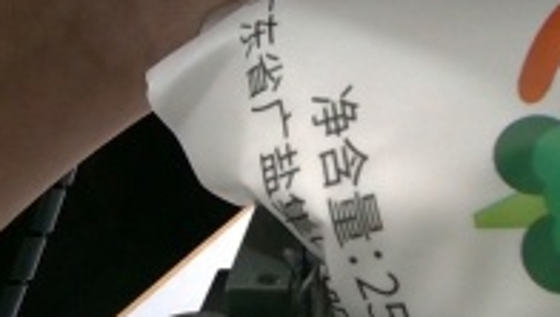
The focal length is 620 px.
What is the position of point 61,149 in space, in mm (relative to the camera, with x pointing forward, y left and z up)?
(141, 47, 2)

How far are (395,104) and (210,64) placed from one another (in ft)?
0.085

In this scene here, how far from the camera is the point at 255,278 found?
0.077 metres

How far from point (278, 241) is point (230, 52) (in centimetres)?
2.5

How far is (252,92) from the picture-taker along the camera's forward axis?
0.080 m

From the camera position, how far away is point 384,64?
0.236 feet

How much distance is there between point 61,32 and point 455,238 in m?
0.090

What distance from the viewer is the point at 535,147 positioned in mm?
64

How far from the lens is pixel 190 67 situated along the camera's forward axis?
8.4 centimetres

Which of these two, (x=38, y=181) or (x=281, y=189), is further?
(x=38, y=181)

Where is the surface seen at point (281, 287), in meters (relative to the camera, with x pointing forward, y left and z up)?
(0.075, 0.000, -0.016)

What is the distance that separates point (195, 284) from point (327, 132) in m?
0.377

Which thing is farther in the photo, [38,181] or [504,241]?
[38,181]

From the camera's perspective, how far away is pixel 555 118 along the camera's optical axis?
2.48 inches

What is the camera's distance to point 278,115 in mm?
78

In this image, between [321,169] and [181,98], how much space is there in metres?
0.023

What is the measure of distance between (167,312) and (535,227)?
1.246 ft

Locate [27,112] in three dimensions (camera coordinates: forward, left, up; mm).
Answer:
(132, 50, 9)

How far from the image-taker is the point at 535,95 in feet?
0.210

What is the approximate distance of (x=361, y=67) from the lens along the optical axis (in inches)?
2.89
